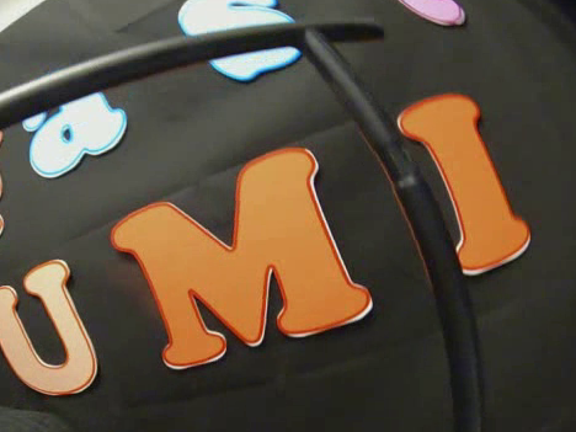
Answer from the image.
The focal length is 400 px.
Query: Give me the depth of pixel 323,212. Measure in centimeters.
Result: about 65.8 cm
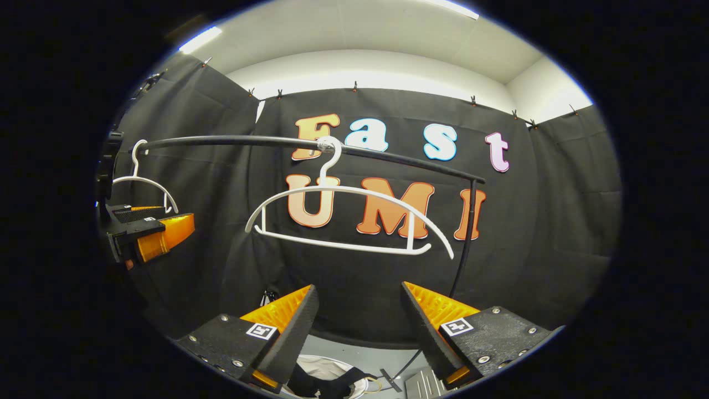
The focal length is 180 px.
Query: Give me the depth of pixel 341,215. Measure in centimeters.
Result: about 96.3 cm
